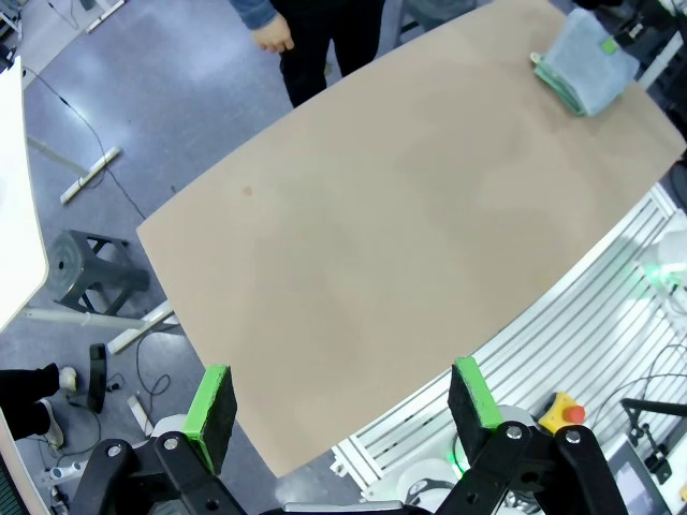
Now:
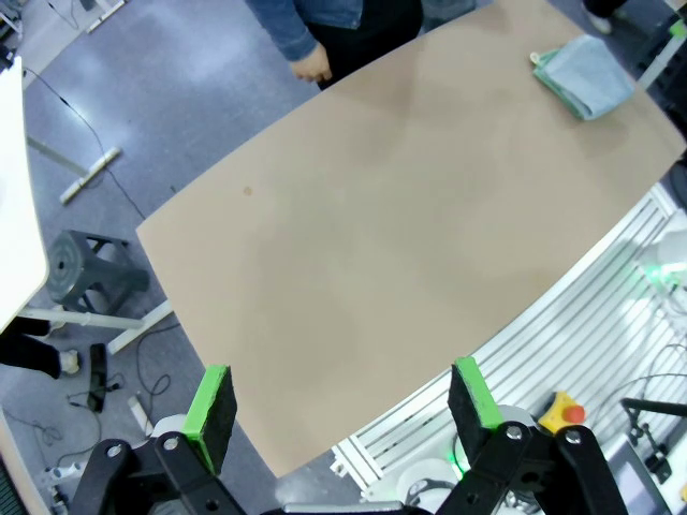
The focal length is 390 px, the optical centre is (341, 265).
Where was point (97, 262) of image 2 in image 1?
[97, 262]
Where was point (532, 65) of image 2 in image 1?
[533, 65]
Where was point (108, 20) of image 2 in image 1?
[108, 20]
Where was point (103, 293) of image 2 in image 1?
[103, 293]
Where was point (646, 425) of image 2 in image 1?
[646, 425]
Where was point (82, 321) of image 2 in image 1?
[81, 321]
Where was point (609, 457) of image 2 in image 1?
[609, 457]
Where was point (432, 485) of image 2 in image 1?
[432, 485]
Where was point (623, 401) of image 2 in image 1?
[623, 402]
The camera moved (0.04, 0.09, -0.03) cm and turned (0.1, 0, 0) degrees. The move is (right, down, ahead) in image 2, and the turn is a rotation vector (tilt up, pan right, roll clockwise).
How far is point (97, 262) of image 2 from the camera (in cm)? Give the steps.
Match in image 1: (97, 262)
Lens distortion: too large to triangulate
Depth by eye ≈ 140.8 cm
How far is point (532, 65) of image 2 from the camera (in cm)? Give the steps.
Match in image 1: (533, 65)
Lens distortion: too large to triangulate
Depth by eye ≈ 74.0 cm
